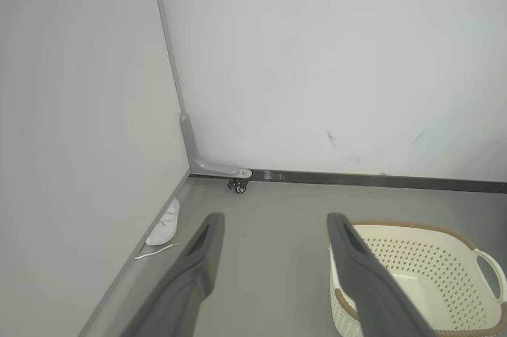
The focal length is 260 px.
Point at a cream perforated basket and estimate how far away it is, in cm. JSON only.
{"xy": [426, 255], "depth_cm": 57.8}
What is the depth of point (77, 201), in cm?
42.5
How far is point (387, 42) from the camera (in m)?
0.636
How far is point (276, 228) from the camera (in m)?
0.760
